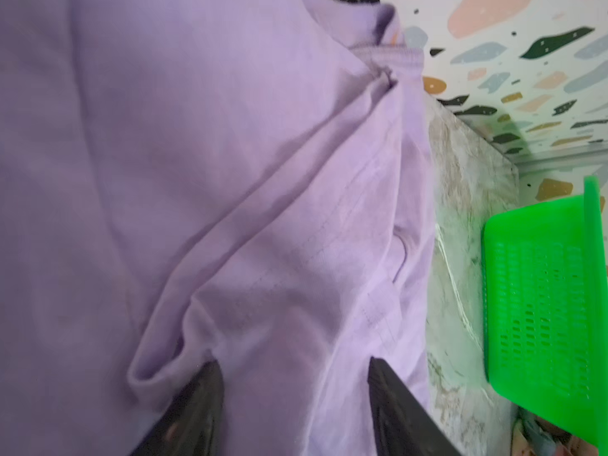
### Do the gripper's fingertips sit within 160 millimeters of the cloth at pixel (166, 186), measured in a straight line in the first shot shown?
Yes

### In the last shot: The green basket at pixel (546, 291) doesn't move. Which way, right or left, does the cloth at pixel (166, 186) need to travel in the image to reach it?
Right

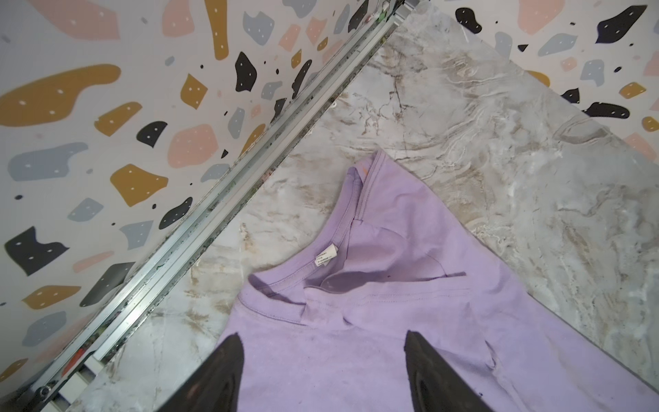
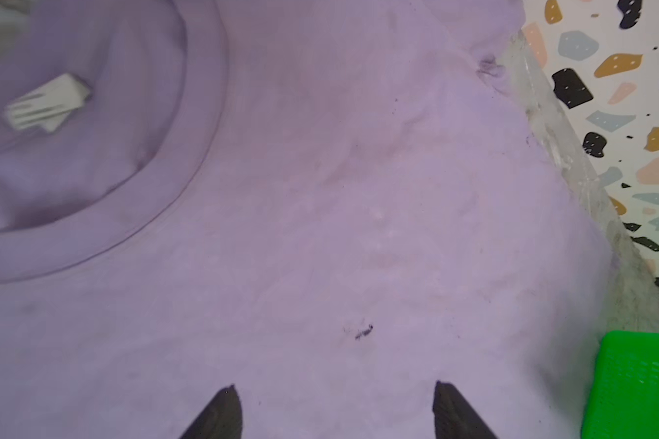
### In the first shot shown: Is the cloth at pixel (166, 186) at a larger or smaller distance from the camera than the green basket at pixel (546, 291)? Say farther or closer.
Closer

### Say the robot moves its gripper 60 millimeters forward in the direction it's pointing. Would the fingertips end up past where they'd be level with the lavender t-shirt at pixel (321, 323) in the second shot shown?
No

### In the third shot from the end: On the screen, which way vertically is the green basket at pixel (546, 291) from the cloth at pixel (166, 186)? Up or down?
Down

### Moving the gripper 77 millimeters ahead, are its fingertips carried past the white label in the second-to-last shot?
No

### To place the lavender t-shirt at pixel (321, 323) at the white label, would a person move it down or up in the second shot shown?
Up

